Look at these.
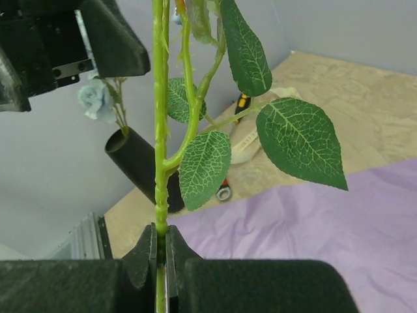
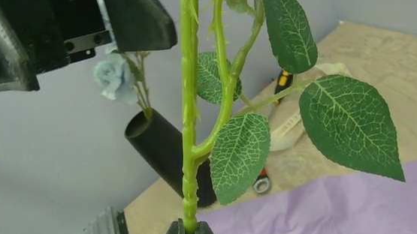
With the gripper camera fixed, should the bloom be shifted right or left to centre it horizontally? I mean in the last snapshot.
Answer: right
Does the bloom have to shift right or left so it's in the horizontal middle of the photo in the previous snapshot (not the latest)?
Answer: right
